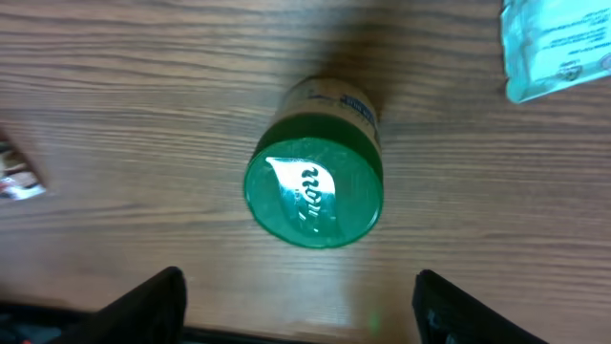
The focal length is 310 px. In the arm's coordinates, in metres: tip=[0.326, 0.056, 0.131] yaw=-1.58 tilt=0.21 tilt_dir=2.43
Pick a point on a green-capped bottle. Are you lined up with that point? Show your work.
Green-capped bottle: at (312, 181)
Going straight down, the gripper lands at: (318, 185)
Error right in the picture ≈ -0.003 m
Error up in the picture ≈ 0.003 m
Picture right, in the arm's axes = (cos(yaw), sin(yaw)) = (cos(-1.58), sin(-1.58)) = (-0.009, -1.000)
Picture up, in the arm's axes = (-sin(yaw), cos(yaw)) = (1.000, -0.009)
Move = error right × picture right + error up × picture up = -0.003 × (-0.009, -1.000) + 0.003 × (1.000, -0.009) = (0.003, 0.003) m
Goal = tip + move = (0.326, 0.056) + (0.003, 0.003) = (0.329, 0.059) m
Length of the move = √(0.003² + 0.003²) = 0.004 m
Lined up (within 0.02 m)? 0.004 < 0.02, so yes
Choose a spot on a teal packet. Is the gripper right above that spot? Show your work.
Teal packet: at (555, 30)
Going straight down, the gripper lands at: (318, 185)
Error right in the picture ≈ 0.106 m
Error up in the picture ≈ 0.057 m
Picture right, in the arm's axes = (cos(yaw), sin(yaw)) = (cos(-1.58), sin(-1.58)) = (-0.009, -1.000)
Picture up, in the arm's axes = (-sin(yaw), cos(yaw)) = (1.000, -0.009)
Move = error right × picture right + error up × picture up = 0.106 × (-0.009, -1.000) + 0.057 × (1.000, -0.009) = (0.056, -0.107) m
Goal = tip + move = (0.326, 0.056) + (0.056, -0.107) = (0.382, -0.051) m
Length of the move = √(0.056² + (-0.107)²) = 0.121 m
Lined up (within 0.02 m)? 0.121 ≥ 0.02, so no
